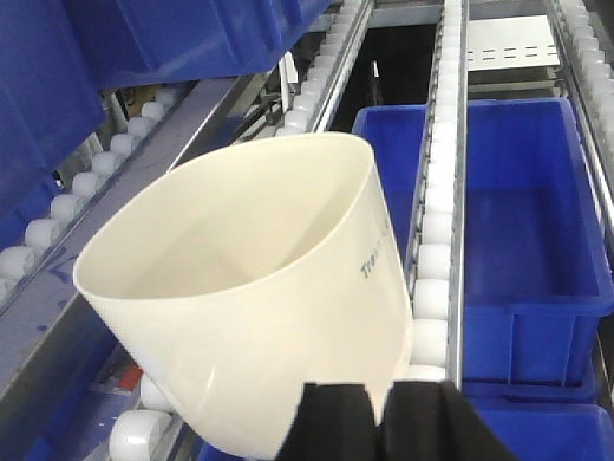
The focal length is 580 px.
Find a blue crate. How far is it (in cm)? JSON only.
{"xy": [568, 443], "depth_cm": 70.6}
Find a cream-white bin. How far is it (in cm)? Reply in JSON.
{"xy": [214, 248], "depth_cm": 33.3}
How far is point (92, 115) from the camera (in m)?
0.575
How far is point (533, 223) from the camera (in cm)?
95.0
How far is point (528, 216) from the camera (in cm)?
96.3
